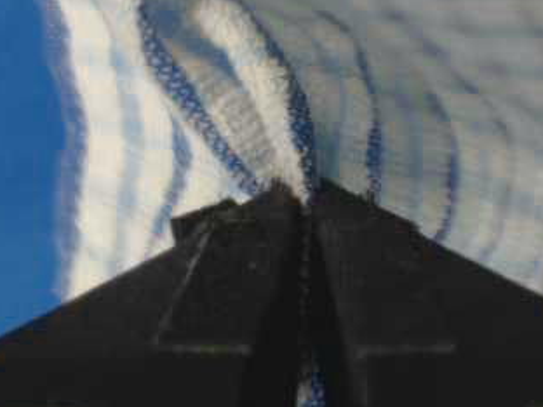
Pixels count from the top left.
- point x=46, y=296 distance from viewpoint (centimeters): 32.1
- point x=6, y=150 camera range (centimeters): 32.4
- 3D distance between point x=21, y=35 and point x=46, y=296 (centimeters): 7.5
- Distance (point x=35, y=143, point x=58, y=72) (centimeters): 2.1
